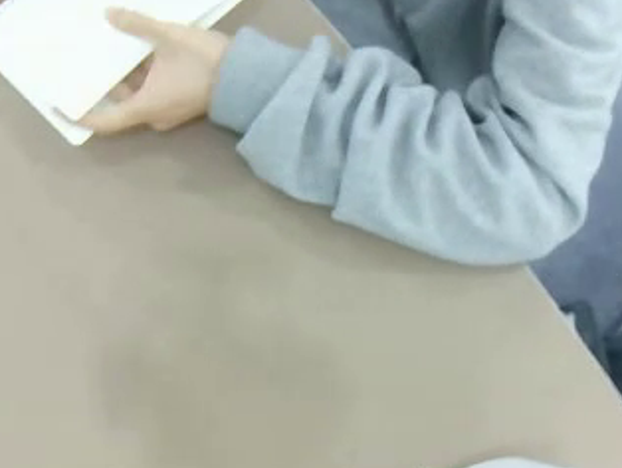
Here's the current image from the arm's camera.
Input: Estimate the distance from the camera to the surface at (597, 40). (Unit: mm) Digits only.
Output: 481
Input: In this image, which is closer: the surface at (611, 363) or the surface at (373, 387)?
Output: surface at (373, 387)
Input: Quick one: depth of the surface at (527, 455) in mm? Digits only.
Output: 552
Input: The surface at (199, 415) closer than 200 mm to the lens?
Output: No
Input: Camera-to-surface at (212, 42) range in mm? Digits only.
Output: 505
